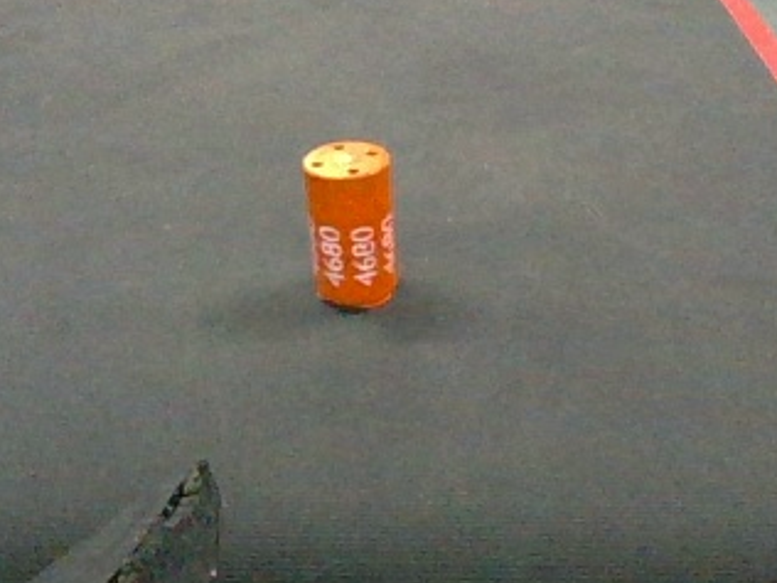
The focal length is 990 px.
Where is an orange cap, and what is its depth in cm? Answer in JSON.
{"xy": [347, 173], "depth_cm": 49.6}
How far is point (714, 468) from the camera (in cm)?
43.4
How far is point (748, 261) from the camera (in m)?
0.59
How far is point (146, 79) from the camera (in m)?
0.85
